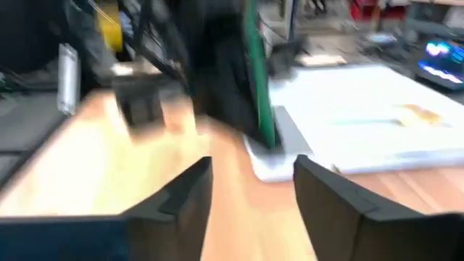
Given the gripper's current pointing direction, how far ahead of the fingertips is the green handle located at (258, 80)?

Still 9.3cm.

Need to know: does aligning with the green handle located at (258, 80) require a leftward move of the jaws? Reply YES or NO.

NO

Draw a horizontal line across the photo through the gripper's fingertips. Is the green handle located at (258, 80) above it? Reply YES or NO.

YES.

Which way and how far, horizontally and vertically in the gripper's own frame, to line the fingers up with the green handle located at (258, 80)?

You'd move 1.1cm right and 2.6cm up.

